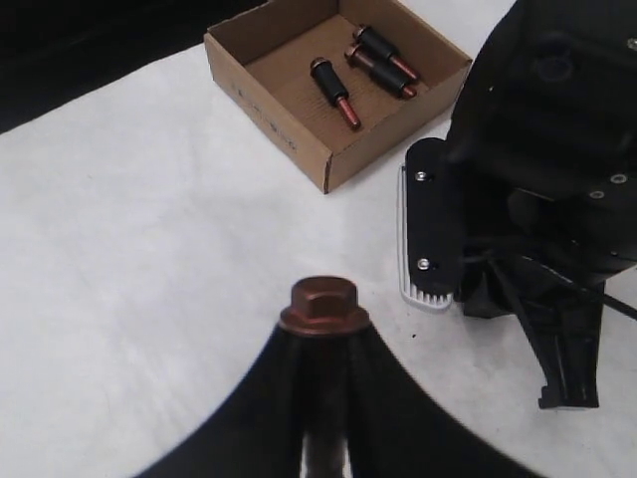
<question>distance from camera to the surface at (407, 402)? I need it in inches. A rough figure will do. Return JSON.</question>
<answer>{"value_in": 3}</answer>
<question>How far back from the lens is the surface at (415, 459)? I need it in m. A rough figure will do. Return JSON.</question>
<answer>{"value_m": 0.06}</answer>
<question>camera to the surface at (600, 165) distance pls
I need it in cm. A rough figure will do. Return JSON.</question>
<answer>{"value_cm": 16}</answer>
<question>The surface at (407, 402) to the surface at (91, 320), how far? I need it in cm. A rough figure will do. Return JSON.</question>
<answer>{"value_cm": 30}</answer>
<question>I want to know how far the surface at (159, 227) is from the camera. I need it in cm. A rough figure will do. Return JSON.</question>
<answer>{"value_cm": 36}</answer>
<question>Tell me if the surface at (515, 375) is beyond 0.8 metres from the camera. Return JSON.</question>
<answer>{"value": false}</answer>
